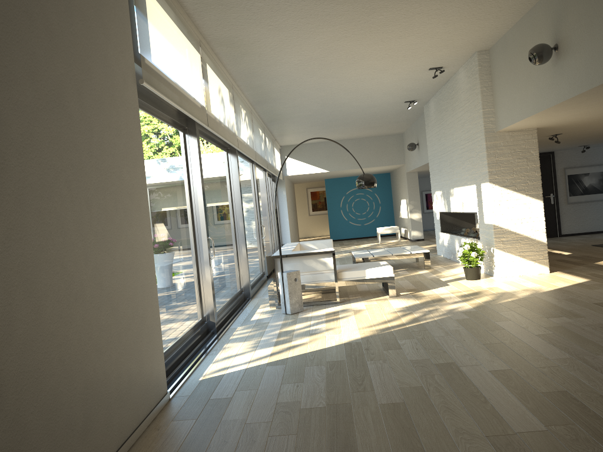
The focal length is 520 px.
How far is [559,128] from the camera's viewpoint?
285 inches

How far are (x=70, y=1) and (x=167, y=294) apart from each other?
2.44 metres

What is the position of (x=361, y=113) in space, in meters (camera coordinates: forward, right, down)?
(10.79, 1.23, -2.19)

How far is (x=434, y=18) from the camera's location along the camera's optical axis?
18.2 feet

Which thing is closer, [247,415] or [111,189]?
[111,189]

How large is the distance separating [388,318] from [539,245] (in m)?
2.99

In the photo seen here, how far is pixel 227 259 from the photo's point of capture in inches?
255

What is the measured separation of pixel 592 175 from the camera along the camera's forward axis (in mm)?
11813

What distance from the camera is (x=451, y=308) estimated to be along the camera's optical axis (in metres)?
5.39

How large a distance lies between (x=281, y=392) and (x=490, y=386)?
1.28 meters

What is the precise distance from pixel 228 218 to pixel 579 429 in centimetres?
506

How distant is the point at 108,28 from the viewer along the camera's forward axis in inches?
117

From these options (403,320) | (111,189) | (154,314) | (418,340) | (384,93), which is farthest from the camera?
(384,93)

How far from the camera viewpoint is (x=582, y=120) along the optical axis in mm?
6687

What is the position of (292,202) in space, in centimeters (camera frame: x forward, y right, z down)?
(1774, -29, -58)

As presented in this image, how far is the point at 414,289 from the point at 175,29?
14.0ft

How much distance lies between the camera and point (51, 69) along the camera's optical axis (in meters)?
2.29

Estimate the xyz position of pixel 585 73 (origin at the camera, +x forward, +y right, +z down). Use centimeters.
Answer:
(457, 248, -128)

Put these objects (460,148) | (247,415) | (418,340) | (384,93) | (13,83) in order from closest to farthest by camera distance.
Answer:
1. (13,83)
2. (247,415)
3. (418,340)
4. (460,148)
5. (384,93)

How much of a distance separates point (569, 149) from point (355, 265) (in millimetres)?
7621

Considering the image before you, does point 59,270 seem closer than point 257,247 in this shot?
Yes

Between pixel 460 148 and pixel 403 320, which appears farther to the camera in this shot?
pixel 460 148

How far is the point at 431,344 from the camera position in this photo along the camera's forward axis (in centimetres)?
413
